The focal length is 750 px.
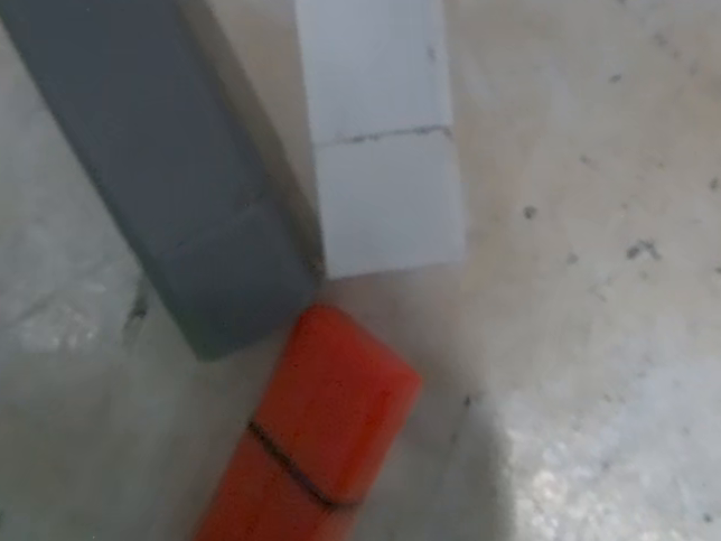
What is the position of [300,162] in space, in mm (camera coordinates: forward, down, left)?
(97, -13, 8)

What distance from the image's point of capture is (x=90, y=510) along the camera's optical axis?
0.351 feet

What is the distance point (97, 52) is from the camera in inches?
3.45

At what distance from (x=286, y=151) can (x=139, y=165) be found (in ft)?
0.060

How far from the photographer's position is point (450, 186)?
0.321ft

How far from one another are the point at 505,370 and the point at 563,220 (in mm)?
21

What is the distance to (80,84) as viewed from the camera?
0.288 ft

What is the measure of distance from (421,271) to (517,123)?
0.074 ft

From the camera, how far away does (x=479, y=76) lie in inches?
3.78

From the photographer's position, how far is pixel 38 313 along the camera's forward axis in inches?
3.93

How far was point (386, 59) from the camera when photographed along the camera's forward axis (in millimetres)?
95

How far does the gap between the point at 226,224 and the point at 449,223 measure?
0.094ft

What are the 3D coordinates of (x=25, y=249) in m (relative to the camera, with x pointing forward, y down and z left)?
(0.098, -0.003, 0.043)

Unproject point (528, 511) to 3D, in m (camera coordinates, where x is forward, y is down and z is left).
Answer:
(0.111, 0.031, -0.024)

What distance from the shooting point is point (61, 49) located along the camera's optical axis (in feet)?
0.285

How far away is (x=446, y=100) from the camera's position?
0.096 metres
